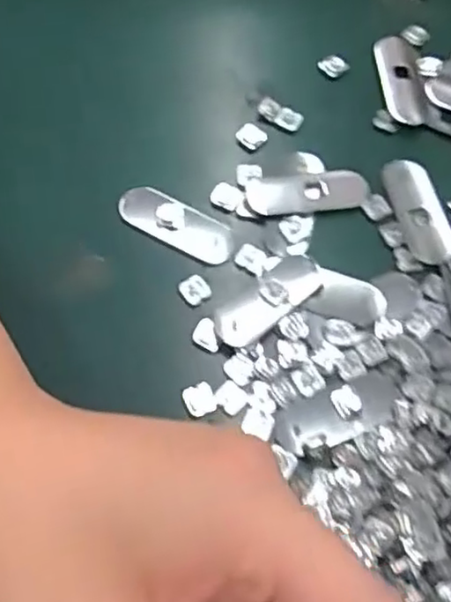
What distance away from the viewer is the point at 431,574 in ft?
0.717

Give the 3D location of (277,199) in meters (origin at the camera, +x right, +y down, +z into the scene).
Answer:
(0.022, -0.042, 0.278)

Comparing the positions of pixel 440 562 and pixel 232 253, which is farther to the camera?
pixel 232 253

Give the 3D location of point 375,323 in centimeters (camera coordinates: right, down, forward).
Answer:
(5.7, 0.9, 25.7)

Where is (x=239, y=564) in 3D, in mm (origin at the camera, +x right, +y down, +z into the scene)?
(3, 51, 131)

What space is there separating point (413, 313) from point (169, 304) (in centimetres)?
9.4

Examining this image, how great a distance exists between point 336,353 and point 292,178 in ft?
0.259

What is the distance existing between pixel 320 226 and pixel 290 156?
37mm

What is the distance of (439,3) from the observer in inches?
12.74

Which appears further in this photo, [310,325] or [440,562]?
[310,325]

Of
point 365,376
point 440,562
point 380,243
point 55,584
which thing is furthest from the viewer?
point 380,243

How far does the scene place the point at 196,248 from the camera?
268 mm

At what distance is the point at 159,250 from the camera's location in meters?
0.267

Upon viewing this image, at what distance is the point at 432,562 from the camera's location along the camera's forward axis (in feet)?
0.722

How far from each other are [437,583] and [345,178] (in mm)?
157

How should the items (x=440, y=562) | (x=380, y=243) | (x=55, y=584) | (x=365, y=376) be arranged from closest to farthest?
1. (x=55, y=584)
2. (x=440, y=562)
3. (x=365, y=376)
4. (x=380, y=243)

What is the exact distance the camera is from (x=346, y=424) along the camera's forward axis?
0.243m

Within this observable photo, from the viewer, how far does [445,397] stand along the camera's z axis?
0.248 m

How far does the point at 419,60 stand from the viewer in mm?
307

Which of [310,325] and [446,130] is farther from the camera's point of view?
[446,130]

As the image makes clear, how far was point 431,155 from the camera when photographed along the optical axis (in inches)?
11.44

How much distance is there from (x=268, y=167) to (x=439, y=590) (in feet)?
0.563

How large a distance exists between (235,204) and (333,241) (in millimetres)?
43
